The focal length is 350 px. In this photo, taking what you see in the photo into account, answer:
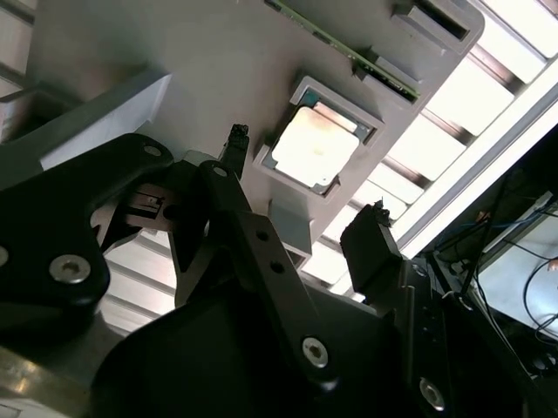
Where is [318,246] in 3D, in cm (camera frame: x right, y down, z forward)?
(3.3, 3.2, 28.0)

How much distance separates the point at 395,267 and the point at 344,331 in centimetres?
5.3

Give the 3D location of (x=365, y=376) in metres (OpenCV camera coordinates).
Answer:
(0.018, 0.034, 0.070)

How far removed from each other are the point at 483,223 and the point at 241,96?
4.040 feet

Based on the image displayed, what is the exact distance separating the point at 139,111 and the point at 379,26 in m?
0.138

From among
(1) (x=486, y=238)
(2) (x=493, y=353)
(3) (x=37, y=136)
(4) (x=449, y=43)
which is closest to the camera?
(2) (x=493, y=353)

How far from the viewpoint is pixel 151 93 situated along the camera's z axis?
19.1 centimetres

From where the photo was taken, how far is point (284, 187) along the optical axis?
24.3 centimetres

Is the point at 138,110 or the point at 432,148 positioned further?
the point at 432,148

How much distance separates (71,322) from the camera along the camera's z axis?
0.191 feet

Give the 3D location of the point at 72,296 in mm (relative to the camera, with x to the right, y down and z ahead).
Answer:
(-34, 15, 57)

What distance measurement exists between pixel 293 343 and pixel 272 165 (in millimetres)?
167

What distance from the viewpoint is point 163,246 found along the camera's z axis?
284 mm

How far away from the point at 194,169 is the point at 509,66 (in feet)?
0.661

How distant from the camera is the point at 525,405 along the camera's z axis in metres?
0.078

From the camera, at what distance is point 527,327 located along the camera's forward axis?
145.4 cm

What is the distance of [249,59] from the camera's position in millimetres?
199

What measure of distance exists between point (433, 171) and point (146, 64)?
19.9 centimetres

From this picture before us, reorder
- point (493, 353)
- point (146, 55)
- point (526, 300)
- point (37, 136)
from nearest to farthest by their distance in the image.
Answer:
point (493, 353) → point (37, 136) → point (146, 55) → point (526, 300)

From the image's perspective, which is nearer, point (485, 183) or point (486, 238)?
point (485, 183)

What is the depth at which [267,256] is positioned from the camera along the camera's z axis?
81mm

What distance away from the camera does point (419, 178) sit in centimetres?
24.6

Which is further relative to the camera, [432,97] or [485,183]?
[485,183]
